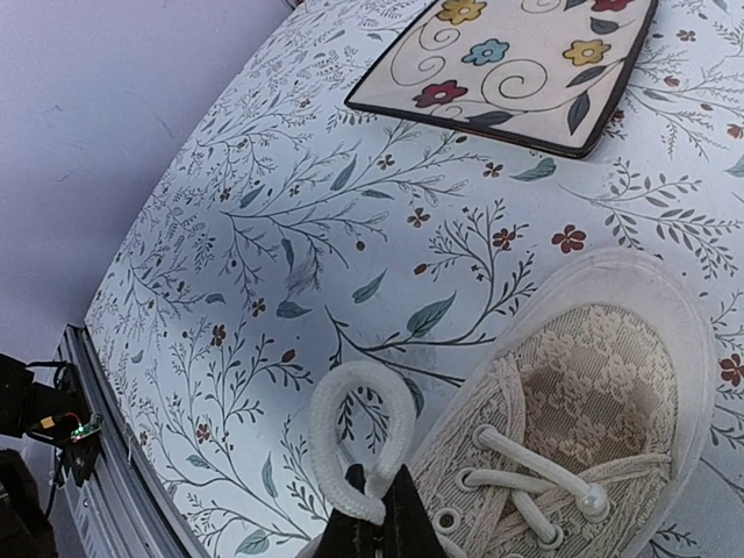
> Operator check: the square floral plate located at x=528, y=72 left or right of TCP?
right
> Say whether I should move up or down, in my camera's view, to point at the square floral plate.
up
> What's the sideways correction so the jaws line up with the shoe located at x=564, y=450? Report lengths in centimetres. Roughly is fine. Write numbers in words.
right: seven centimetres
> What advance is still needed to bring the fingertips level with the shoe? Report lengths in centimetres. Roughly is fine. Write numbers in words.
two centimetres
